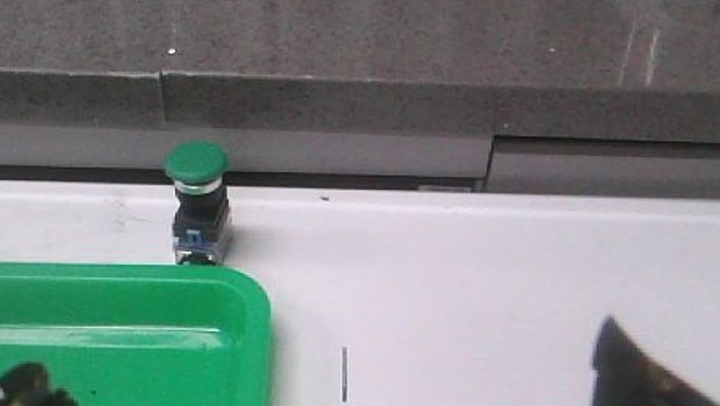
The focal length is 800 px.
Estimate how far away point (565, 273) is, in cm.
51.8
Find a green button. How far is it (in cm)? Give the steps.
Pixel: (195, 161)
Edges: (166, 163), (227, 163)
Apparent size = 227 - 166 = 61 px
Real size ≈ 3.7 cm
Distance from the camera = focal length × real size / apparent size = 800 × 3.7 / 61 = 48.5 cm
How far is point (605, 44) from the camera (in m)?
0.564
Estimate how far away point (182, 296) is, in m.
0.464
